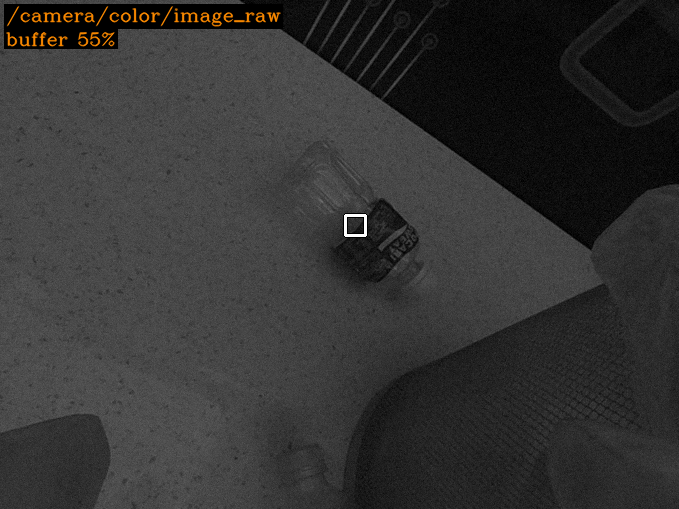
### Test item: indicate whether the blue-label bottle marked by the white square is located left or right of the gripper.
Right

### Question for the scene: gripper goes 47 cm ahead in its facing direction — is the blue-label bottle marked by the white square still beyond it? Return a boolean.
False

